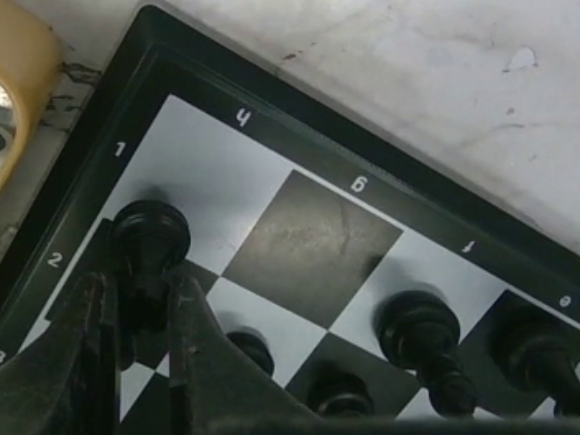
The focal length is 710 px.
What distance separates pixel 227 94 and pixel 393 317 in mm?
68

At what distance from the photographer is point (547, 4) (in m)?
0.176

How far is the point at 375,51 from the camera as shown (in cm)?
17.3

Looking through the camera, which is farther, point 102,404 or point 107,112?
point 107,112

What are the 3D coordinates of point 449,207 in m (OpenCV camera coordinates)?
(0.036, -0.002, 0.174)

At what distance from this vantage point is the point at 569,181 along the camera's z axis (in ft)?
0.645

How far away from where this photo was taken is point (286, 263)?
0.173 metres

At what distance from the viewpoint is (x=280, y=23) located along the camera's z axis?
0.166m

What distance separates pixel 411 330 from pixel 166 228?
63 mm

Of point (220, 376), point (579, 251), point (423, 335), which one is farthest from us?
point (579, 251)

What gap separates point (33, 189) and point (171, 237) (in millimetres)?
40

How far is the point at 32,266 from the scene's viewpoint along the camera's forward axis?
16.3 centimetres

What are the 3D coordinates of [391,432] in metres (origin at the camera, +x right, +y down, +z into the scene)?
(0.005, 0.010, 0.035)

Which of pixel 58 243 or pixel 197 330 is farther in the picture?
pixel 58 243

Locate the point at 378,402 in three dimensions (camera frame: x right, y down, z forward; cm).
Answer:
(2.2, 4.9, 19.5)

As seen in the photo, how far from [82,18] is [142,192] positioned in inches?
1.67

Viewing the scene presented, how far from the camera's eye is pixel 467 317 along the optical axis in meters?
0.188

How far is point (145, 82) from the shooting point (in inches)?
5.89

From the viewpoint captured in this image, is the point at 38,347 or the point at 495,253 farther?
the point at 495,253

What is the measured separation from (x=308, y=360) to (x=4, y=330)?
77 mm

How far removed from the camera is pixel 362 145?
0.165 metres

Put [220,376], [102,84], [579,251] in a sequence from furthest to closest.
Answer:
[579,251] → [102,84] → [220,376]

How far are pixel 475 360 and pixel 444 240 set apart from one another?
0.037 meters
